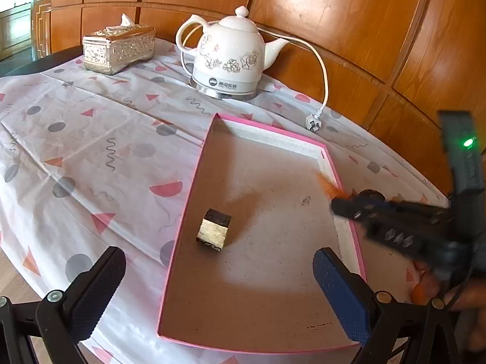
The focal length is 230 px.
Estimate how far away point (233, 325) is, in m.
0.16
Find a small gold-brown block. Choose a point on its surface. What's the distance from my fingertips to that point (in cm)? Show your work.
Where the fingertips would meet: at (218, 241), depth ≈ 13.1 cm
Small gold-brown block: at (215, 222), depth ≈ 19.3 cm
Ahead = object depth - fingertip depth = 19.3 - 13.1 = 6.2 cm
Right of the fingertips ≈ -0.2 cm
Down from the fingertips ≈ -0.1 cm
Total distance = sqrt(ahead^2 + right^2 + down^2) = sqrt(6.2^2 + (-0.2)^2 + (-0.1)^2) = 6.2 cm
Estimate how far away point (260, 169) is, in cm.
29.9
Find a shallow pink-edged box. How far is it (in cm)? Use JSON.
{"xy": [254, 296], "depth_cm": 18.0}
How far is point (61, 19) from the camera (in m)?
0.69
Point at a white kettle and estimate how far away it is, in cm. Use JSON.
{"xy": [231, 55], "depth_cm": 37.6}
